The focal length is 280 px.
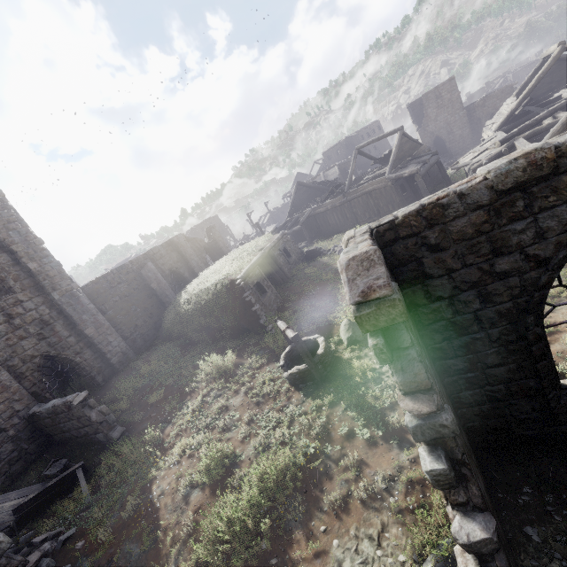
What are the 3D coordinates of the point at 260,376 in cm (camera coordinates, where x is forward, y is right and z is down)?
(1103, -88, 360)

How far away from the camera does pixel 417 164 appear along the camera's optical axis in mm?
23297

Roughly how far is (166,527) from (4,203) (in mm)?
15788

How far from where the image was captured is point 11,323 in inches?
483

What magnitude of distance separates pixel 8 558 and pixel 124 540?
2.29 m

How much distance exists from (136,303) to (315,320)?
11731 mm

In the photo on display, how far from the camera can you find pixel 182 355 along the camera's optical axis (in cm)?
1443

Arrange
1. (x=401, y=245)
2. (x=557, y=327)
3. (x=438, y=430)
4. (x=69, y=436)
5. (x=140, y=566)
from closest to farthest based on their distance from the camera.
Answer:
(x=438, y=430) → (x=401, y=245) → (x=140, y=566) → (x=557, y=327) → (x=69, y=436)

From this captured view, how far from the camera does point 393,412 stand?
25.3ft

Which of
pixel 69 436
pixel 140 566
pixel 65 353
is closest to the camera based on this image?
pixel 140 566

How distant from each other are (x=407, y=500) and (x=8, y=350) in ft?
50.4

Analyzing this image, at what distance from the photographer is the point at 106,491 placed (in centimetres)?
837

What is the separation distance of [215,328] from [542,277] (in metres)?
12.9

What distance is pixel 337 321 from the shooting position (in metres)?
12.7

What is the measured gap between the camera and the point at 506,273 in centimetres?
438

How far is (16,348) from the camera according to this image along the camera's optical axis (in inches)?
476

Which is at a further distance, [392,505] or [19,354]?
[19,354]

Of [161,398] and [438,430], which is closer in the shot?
[438,430]

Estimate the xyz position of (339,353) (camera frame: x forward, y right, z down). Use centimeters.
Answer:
(1075, 213, 264)

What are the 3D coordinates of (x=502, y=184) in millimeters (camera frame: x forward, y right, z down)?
(3889, 3008, -1355)

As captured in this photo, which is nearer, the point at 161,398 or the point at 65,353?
the point at 161,398

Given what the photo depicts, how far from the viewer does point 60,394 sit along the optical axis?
48.4 feet

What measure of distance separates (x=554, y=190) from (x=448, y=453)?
3.76m
